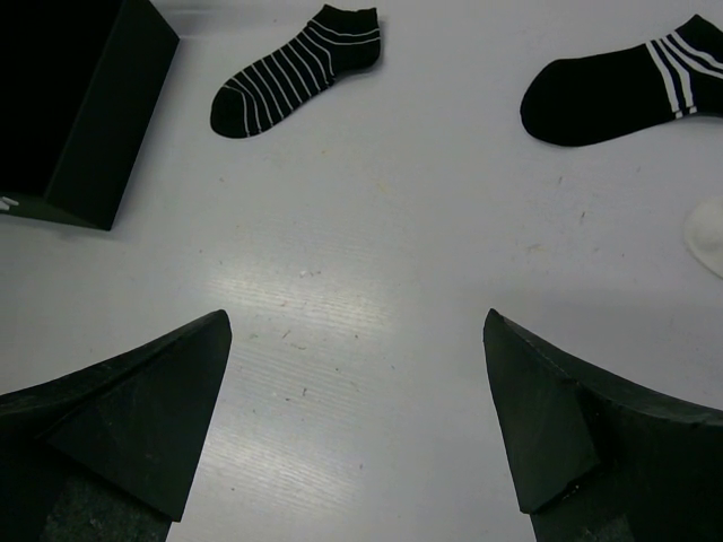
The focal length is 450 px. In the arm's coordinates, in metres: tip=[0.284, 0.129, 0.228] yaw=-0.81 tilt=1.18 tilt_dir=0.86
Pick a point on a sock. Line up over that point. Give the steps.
Sock: at (599, 98)
Where the gripper would land: (429, 368)
Error right in the image ≈ 0.155 m
Error up in the image ≈ 0.225 m
Image right, in the arm's axes = (cos(yaw), sin(yaw)) = (cos(-0.81), sin(-0.81)) = (0.689, -0.724)
Image up, in the arm's axes = (-sin(yaw), cos(yaw)) = (0.724, 0.689)
Move = error right × image right + error up × image up = 0.155 × (0.689, -0.724) + 0.225 × (0.724, 0.689) = (0.270, 0.043) m
Goal = tip + move = (0.284, 0.129) + (0.270, 0.043) = (0.554, 0.172) m
Length of the move = √(0.270² + 0.043²) = 0.273 m
Lined up before moving (within 0.02 m)? 0.273 ≥ 0.02, so no
